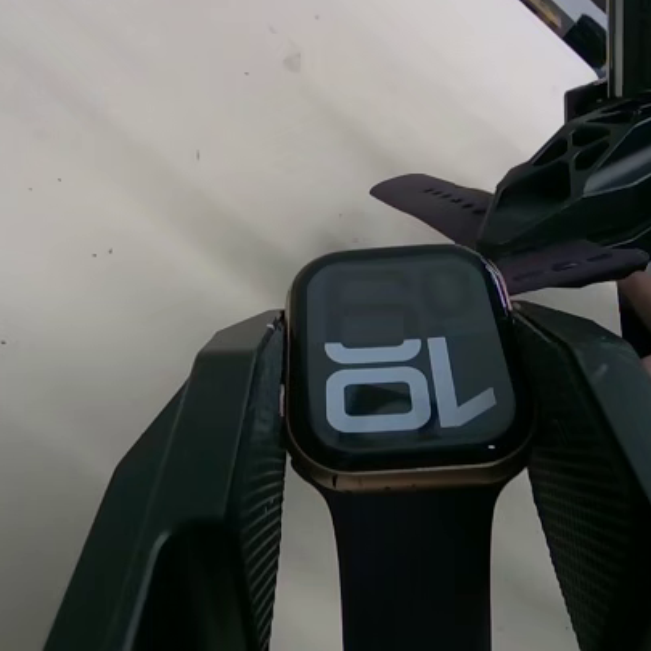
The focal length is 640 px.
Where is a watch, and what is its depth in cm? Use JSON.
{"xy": [407, 402], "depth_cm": 8.5}
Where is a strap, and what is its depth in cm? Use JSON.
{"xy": [413, 550], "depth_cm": 8.5}
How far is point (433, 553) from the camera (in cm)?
8.5
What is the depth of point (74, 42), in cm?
22.6
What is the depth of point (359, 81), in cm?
33.0
